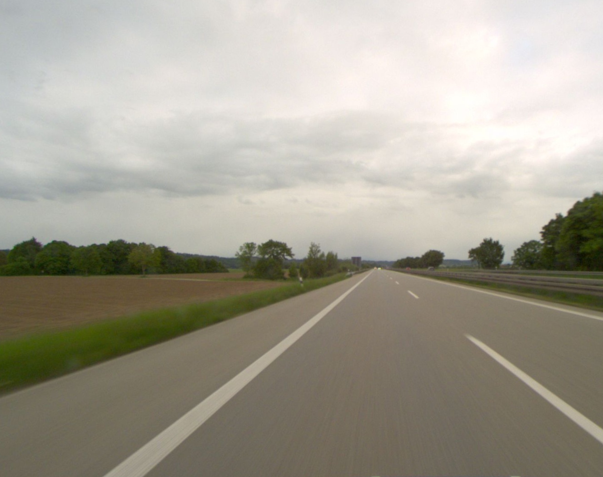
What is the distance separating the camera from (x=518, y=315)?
11.7m

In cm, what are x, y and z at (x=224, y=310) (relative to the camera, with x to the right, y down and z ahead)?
(-246, 254, 1487)

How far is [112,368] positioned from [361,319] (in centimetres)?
715

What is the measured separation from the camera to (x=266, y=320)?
1423 centimetres

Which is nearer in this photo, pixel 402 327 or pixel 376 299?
pixel 402 327

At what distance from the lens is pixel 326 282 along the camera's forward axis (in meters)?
38.6

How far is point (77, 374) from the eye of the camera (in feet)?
24.7

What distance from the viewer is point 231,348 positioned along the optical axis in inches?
369

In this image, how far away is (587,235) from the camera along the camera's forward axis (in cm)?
4866

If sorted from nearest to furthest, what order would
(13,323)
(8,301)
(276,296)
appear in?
(276,296)
(13,323)
(8,301)

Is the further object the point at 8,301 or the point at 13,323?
the point at 8,301

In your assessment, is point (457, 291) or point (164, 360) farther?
point (457, 291)

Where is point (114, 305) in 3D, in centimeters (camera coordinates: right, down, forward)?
(-1788, 687, 4523)

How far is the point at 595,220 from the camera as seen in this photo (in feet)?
149

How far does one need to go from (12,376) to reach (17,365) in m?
0.19

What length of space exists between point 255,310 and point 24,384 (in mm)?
10927

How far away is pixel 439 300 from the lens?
17912 mm

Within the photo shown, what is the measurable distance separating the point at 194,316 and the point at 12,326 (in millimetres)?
23616

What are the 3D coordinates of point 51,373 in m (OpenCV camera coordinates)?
(-3.77, 2.14, 7.16)

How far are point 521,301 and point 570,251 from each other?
1874 inches

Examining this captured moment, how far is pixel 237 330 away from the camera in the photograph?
1223cm

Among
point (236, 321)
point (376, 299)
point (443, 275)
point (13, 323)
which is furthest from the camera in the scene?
point (443, 275)

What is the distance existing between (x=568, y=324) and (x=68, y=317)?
3560cm
